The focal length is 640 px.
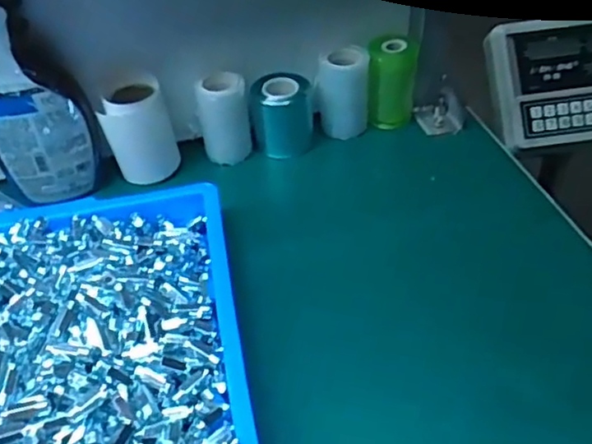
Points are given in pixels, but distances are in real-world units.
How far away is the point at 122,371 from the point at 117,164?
257 millimetres

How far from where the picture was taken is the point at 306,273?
59.0 centimetres

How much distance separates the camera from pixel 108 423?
0.394 m

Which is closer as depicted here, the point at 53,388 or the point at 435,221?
the point at 53,388

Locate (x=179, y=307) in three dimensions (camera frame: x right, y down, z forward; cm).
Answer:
(-8.4, 6.2, 46.2)

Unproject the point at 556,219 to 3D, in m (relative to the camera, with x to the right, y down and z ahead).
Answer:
(0.216, -0.002, 0.532)

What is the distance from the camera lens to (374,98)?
0.635m

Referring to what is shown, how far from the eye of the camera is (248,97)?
2.001 ft

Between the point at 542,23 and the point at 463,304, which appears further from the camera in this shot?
the point at 542,23

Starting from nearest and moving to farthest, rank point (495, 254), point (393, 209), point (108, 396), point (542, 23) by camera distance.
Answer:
1. point (108, 396)
2. point (495, 254)
3. point (393, 209)
4. point (542, 23)

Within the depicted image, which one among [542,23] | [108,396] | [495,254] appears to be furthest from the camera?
[542,23]

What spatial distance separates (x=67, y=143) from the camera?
568 mm

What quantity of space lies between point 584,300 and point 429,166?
0.192 metres

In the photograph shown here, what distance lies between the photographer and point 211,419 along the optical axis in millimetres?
392

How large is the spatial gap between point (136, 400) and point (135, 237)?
0.154 m

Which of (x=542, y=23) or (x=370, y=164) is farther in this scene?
(x=542, y=23)

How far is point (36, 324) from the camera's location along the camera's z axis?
0.434 m

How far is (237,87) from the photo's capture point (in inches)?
23.34

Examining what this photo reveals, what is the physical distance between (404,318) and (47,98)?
358 mm

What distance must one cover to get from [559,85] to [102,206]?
0.626 meters

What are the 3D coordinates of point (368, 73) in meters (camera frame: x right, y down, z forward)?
(0.070, -0.143, 0.618)

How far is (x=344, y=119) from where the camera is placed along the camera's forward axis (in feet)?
2.100

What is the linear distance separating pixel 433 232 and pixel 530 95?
365mm
